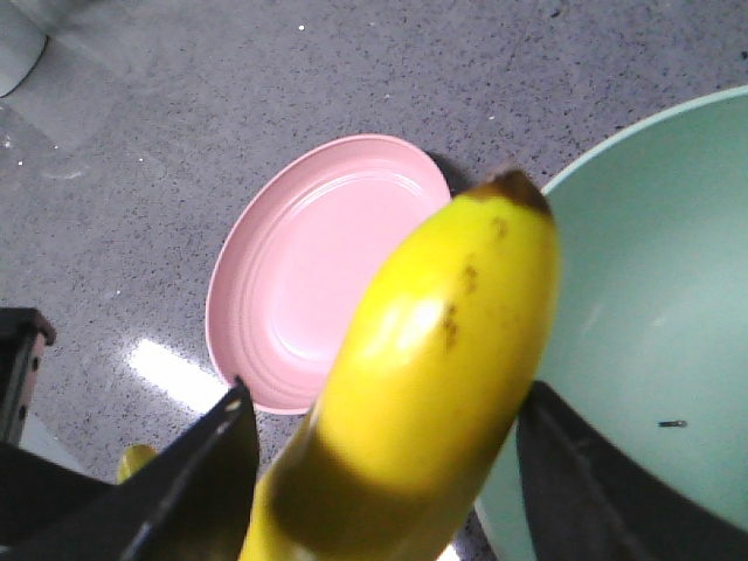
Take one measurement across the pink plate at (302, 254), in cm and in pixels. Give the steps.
True size ≈ 19.7 cm
Opposite edges: (229, 380), (392, 137)
Size in pixels = √((392 - 229)² + (380 - 137)²) = 293 px
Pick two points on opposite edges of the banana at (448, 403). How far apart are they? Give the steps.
True size ≈ 3.2 cm
Opposite edges: (343, 344), (505, 435)
Size in pixels = √((505 - 343)² + (435 - 344)²) = 186 px
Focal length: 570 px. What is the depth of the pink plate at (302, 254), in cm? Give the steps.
Depth = focal length × true size / size in pixels = 570 × 19.7 / 293 = 38.3 cm
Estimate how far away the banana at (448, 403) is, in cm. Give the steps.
Depth = focal length × true size / size in pixels = 570 × 3.2 / 186 = 9.8 cm
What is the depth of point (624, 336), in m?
0.257
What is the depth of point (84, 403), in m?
0.490
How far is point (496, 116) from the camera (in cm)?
38.7
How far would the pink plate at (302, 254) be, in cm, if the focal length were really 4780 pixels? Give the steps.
Depth = focal length × true size / size in pixels = 4780 × 19.7 / 293 = 321.4 cm
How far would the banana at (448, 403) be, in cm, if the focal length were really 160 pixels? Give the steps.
Depth = focal length × true size / size in pixels = 160 × 3.2 / 186 = 2.8 cm
